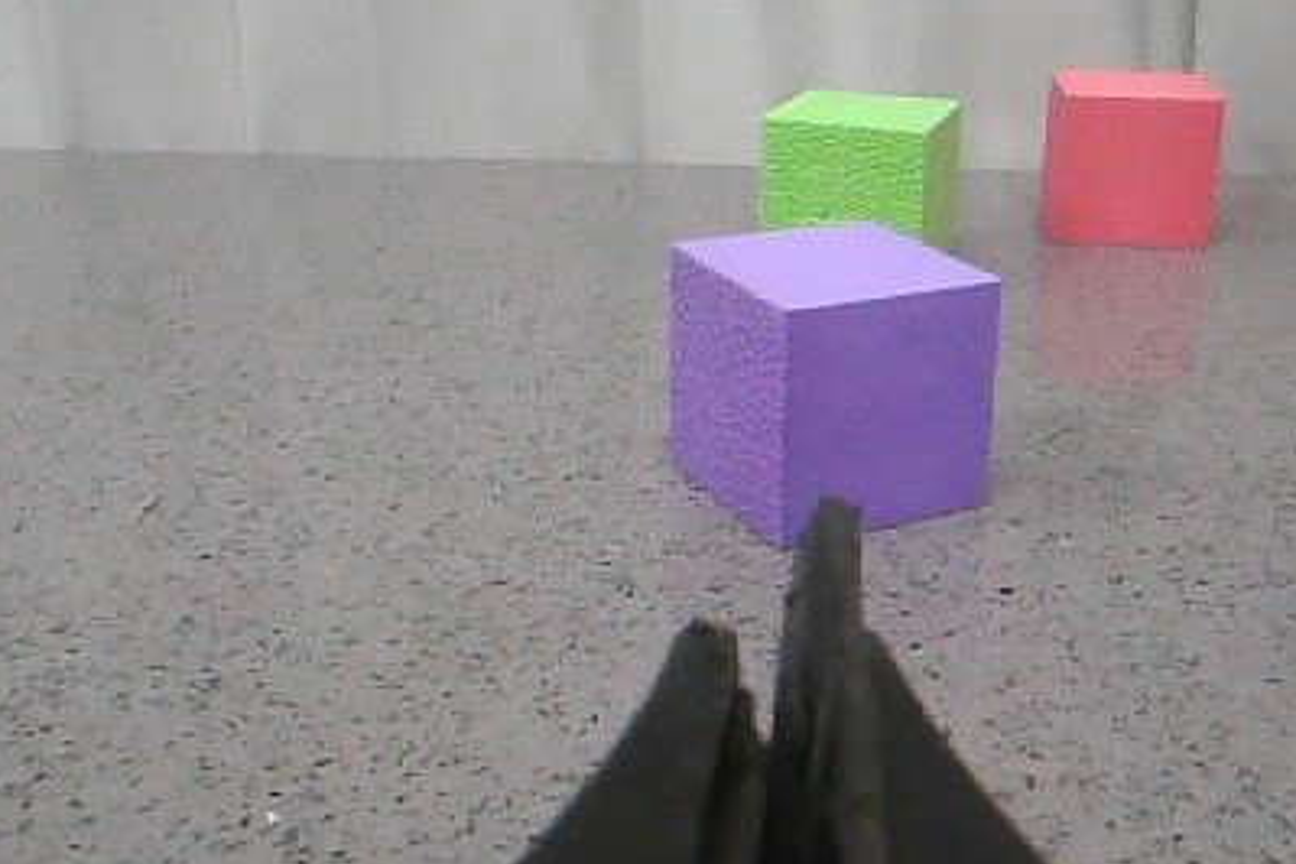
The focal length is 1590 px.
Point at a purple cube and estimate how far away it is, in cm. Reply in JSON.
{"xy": [833, 349], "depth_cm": 36.1}
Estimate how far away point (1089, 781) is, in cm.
29.0
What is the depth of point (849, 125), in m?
0.55
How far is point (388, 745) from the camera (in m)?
0.29
